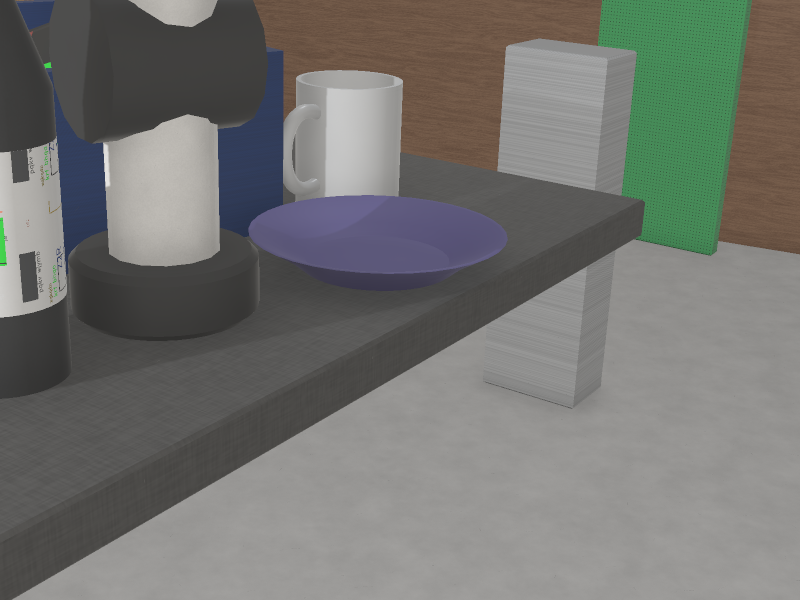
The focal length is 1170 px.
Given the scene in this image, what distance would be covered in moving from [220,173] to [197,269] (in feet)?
0.504

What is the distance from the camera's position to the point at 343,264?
2.357 ft

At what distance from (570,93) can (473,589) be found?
2.875 feet

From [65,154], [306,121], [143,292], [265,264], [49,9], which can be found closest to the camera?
[143,292]

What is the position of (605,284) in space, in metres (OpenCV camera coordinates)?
(0.386, -0.029, 2.201)

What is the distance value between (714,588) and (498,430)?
0.547 m

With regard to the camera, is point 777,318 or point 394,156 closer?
point 394,156

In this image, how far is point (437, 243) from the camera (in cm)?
75.9

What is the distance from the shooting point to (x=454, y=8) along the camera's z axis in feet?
11.059

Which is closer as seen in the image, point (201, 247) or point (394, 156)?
point (201, 247)

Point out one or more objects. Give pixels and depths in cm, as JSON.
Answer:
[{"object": "plate", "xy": [377, 240], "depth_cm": 76.6}]

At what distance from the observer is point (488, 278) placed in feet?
2.351

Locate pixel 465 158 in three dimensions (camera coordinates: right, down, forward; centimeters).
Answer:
(19.6, -42.3, 350.1)

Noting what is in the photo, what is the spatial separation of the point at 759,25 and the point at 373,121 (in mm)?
2490

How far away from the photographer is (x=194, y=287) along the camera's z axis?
0.598 metres

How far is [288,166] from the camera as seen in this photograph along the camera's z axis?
0.783 metres

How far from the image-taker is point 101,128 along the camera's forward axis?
22.48 inches

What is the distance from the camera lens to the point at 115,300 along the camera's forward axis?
59.7cm
